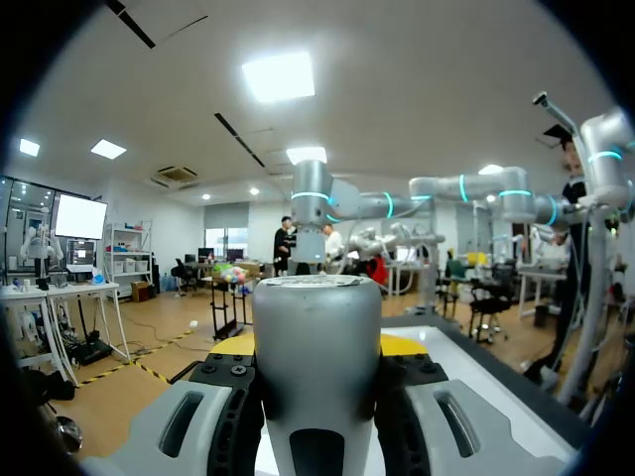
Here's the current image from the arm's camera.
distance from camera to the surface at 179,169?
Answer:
307.0 cm, roughly.
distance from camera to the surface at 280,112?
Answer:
205.3 cm, roughly.
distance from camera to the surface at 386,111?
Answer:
200.7 cm, roughly.
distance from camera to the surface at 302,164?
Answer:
53.6 cm, roughly.
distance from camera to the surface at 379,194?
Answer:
71.2 cm, roughly.
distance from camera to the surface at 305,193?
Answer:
52.0 cm, roughly.
